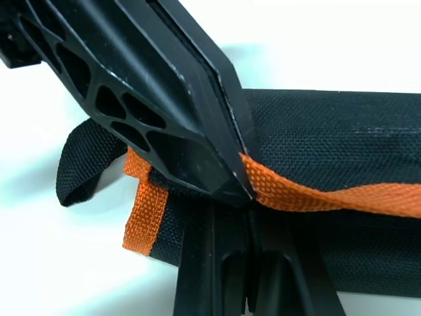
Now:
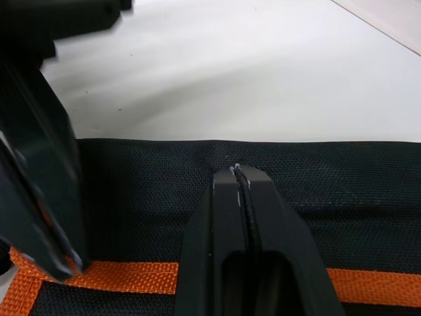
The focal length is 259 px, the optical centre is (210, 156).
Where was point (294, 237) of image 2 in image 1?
on the gripper
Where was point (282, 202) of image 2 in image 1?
on the gripper
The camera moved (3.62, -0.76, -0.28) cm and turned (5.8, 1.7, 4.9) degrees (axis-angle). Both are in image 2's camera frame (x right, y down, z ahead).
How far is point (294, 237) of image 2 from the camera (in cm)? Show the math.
Match in image 1: it moves with the camera, so can't triangulate
Depth ≈ 6.0 cm
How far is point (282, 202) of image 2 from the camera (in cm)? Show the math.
Match in image 1: it moves with the camera, so can't triangulate
Depth ≈ 6.9 cm
